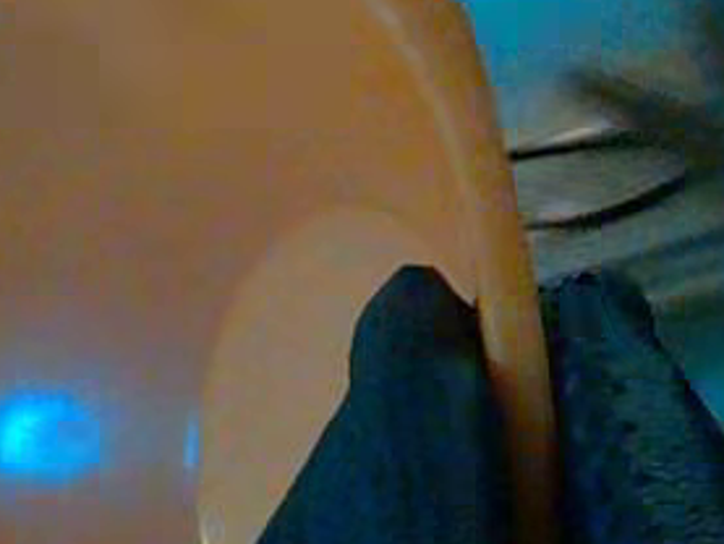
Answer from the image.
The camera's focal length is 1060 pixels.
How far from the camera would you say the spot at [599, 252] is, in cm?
43.1
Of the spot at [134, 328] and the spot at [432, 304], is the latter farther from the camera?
No
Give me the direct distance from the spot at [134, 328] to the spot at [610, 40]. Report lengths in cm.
28.1
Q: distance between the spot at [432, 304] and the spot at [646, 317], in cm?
1.7
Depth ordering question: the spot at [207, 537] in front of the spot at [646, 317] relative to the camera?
No
